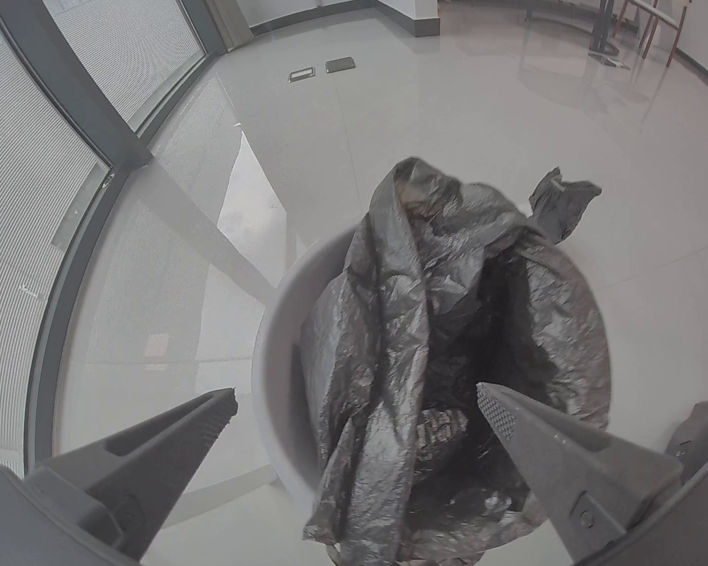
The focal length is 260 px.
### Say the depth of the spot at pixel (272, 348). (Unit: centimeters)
roughly 16.3 centimeters

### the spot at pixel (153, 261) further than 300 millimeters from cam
yes

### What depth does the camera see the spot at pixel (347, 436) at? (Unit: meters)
roughly 0.123 meters

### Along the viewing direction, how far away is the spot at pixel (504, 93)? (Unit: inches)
roughly 25.0 inches

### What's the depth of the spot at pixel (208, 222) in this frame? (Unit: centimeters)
roughly 57.8 centimeters

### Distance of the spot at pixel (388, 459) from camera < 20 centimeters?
yes

